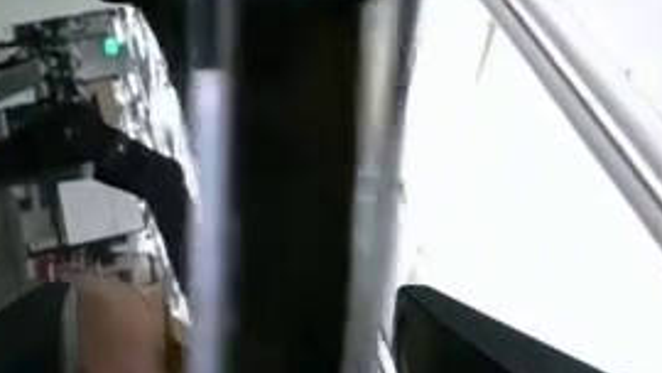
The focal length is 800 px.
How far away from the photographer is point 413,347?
0.105 meters

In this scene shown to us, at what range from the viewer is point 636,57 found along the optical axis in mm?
3113

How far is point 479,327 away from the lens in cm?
9.6

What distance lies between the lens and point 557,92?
303.6cm

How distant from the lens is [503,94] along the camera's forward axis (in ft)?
12.247

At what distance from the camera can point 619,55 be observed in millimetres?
3181

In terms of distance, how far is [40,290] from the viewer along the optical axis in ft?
0.314

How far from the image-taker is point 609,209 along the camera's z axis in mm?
3241
